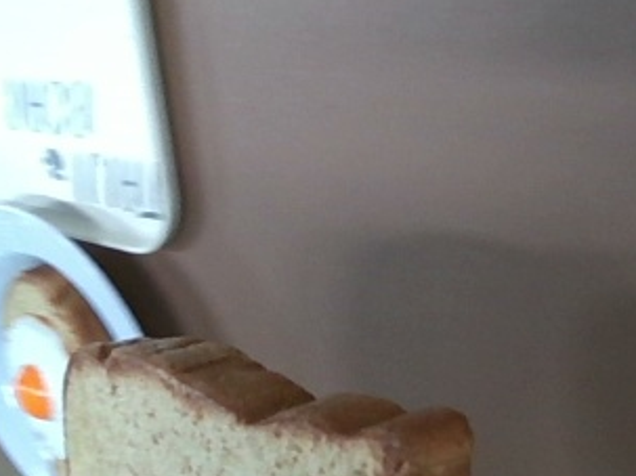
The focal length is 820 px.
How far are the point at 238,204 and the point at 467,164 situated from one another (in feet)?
0.435

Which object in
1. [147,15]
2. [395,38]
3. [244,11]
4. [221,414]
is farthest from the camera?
[147,15]

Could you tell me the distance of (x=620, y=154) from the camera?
0.270 m

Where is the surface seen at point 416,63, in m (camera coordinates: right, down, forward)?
(0.038, -0.065, 0.314)

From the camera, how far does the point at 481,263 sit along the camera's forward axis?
1.048 ft

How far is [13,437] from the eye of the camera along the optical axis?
574 mm

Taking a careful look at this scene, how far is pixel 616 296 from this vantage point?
28.4 cm

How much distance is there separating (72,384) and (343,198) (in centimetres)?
16.0

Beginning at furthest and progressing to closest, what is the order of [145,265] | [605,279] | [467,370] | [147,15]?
[145,265], [147,15], [467,370], [605,279]

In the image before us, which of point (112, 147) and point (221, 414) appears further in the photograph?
point (112, 147)

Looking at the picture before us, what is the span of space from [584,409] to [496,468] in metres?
0.057

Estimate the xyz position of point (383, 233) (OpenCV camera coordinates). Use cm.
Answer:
(2.8, -0.1, 34.9)

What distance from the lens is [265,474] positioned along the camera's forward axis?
16.2cm

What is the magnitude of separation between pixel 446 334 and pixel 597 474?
0.280ft

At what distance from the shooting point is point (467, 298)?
1.080 ft

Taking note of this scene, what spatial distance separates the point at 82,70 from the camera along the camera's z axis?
1.465 ft

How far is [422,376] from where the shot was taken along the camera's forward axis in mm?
357

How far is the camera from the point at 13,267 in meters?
0.514

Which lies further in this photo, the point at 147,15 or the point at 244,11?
the point at 147,15

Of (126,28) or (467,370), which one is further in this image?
(126,28)

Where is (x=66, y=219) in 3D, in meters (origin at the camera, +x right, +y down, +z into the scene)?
(-0.142, -0.009, 0.493)

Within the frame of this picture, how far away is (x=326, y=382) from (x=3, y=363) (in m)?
0.257

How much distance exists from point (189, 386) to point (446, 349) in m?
0.180
